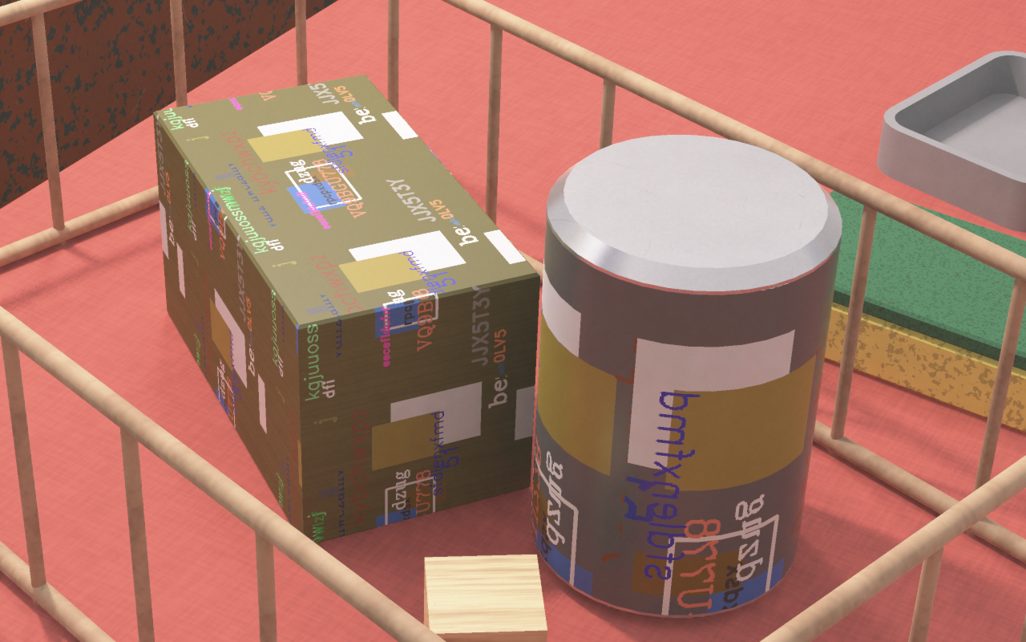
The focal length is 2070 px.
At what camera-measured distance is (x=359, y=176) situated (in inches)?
23.40

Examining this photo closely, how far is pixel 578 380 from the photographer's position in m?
0.518

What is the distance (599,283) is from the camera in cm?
49.8

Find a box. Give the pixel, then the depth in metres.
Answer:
(347, 305), 0.538 metres

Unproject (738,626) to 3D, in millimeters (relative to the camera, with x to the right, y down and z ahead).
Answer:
(60, 81, 549)

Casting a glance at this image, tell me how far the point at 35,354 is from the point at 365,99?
0.178m

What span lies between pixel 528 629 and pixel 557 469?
0.053m

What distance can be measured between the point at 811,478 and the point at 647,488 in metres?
0.097

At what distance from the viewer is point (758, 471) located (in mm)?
524

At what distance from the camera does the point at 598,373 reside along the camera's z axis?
0.512 m

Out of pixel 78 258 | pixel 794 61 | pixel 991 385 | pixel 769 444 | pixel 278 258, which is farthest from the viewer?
pixel 794 61

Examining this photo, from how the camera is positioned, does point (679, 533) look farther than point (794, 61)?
No

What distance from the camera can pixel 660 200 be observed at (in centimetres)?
51.5

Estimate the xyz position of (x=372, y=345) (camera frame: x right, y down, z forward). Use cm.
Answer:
(-3.7, 0.6, 54.3)

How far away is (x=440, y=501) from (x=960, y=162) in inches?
10.02

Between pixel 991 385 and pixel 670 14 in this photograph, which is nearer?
pixel 991 385

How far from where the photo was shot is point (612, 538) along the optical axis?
21.06 inches

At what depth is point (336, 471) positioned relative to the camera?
22.04 inches
